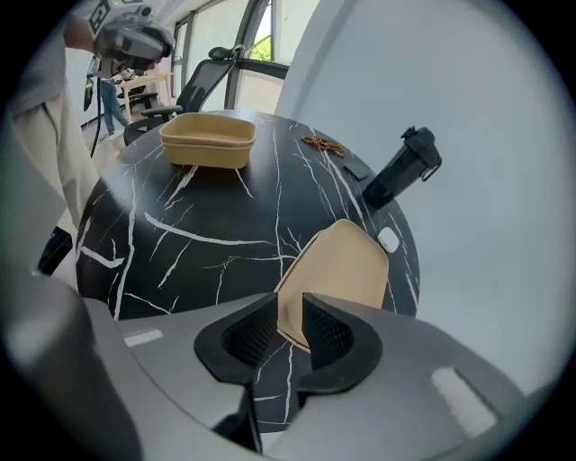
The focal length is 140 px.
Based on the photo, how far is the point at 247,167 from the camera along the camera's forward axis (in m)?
0.24

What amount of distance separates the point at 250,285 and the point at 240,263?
0.03 m

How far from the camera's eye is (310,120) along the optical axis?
52.9 centimetres

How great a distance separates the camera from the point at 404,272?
0.780ft

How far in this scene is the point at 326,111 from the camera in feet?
1.52

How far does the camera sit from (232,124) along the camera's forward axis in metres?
0.23

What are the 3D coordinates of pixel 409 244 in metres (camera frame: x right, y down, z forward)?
(0.331, 0.048, 0.298)

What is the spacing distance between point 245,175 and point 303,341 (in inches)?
10.51

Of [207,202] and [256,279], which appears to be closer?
[256,279]

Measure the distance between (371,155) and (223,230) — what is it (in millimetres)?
591

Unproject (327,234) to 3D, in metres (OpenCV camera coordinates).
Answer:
(0.061, 0.012, 0.208)

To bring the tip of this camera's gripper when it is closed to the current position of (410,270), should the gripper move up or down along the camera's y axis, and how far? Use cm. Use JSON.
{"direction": "down", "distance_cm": 5.1}

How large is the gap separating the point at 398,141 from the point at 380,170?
0.438 feet

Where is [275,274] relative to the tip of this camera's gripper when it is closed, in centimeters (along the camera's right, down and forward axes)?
(-0.9, 0.5, 5.4)

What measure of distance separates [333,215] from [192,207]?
23.4 centimetres

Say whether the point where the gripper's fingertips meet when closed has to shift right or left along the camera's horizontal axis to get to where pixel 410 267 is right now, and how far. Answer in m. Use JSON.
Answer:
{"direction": "right", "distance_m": 0.302}

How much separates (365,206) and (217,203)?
1.045ft

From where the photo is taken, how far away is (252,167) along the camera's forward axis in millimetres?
244

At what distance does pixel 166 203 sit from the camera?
0.15 meters

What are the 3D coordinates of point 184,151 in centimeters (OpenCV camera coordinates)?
(-16.9, -12.3, 17.2)

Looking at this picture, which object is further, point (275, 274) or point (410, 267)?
point (410, 267)

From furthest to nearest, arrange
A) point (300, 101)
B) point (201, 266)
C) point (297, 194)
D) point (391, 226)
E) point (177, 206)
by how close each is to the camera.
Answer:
point (300, 101), point (391, 226), point (297, 194), point (177, 206), point (201, 266)

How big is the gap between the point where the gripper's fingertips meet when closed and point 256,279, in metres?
0.05

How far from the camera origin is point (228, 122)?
22.7 cm

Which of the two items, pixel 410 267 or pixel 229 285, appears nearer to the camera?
pixel 229 285

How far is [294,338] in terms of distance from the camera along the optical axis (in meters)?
0.13

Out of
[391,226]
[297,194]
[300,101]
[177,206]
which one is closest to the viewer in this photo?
[177,206]
